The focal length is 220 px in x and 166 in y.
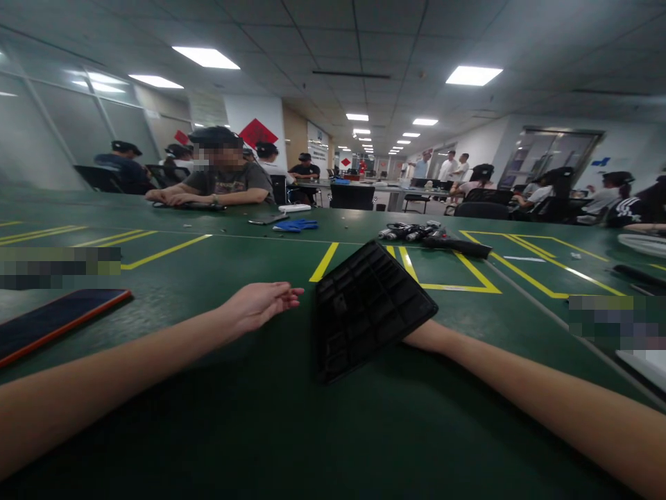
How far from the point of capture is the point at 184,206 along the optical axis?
1140mm

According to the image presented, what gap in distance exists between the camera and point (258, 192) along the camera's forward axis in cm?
131.5

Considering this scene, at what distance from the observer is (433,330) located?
0.846ft

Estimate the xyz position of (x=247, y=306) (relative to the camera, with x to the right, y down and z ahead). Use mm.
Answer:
(-102, 91, 283)

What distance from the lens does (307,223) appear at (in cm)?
85.9

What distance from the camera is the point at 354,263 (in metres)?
0.376

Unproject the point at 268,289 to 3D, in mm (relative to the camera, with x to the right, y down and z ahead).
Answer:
(-89, 75, 327)

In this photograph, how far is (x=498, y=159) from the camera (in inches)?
223.13

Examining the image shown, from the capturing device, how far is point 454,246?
2.042 feet

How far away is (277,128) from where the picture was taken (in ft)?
17.479

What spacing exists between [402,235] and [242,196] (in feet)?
3.072

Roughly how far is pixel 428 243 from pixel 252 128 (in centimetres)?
655.3

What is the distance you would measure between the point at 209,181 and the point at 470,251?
1521 mm

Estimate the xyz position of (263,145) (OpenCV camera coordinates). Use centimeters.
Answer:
(-71.5, -148.8, 243.8)

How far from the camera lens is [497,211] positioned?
1475 millimetres
